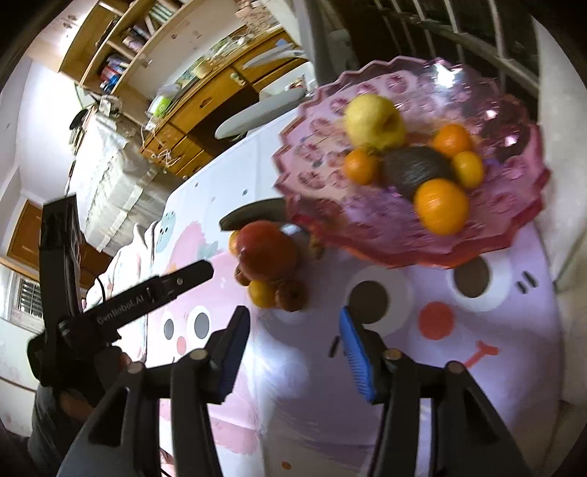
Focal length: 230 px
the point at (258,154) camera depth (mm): 377
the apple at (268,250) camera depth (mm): 206
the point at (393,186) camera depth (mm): 184
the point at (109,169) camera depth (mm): 1143
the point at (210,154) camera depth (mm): 1279
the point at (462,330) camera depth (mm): 142
